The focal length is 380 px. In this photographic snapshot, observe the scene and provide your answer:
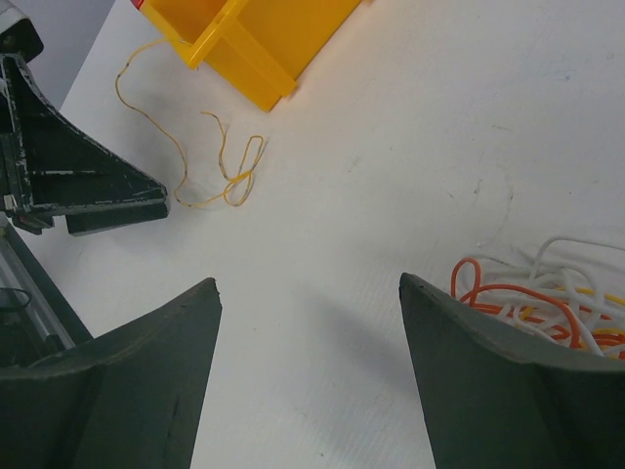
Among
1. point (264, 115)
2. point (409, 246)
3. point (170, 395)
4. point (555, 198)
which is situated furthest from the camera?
point (264, 115)

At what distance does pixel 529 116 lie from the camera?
19.3 centimetres

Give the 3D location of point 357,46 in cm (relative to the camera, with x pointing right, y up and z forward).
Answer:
(3.1, 13.7, 26.9)

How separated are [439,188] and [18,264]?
1.724ft

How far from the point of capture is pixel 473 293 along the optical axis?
0.183m

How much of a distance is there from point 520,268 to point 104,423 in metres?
0.175

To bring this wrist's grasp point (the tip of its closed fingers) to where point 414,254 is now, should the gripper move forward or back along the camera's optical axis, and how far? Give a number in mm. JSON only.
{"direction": "forward", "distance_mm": 57}

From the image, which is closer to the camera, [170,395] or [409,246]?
[170,395]

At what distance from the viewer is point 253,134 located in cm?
30.3

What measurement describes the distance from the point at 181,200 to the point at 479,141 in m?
0.241

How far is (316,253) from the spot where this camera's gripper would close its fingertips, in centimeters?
9.2

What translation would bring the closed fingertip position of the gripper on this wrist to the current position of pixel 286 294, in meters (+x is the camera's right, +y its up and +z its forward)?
(-0.016, -0.017, 0.095)

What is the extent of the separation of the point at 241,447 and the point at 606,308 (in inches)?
8.15

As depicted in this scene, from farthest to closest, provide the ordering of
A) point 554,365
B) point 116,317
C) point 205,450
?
point 116,317, point 205,450, point 554,365

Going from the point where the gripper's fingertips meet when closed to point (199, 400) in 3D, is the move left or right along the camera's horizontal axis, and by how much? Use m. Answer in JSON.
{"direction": "left", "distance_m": 0.035}

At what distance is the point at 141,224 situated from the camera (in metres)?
0.354

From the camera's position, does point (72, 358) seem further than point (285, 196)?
No

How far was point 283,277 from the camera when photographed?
0.249m

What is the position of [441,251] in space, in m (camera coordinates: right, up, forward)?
(0.067, -0.006, 0.199)

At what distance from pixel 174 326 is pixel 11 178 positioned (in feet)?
0.662

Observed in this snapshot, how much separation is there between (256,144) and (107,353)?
241mm

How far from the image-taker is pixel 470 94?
0.214m

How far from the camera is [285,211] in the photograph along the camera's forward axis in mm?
263

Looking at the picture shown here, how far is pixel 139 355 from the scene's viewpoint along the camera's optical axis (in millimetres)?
80

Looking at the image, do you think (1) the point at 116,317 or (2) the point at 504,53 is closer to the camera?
(2) the point at 504,53

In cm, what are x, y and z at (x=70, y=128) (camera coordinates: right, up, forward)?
(-15.9, 7.3, 24.7)

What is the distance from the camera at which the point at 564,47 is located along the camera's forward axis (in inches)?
7.62
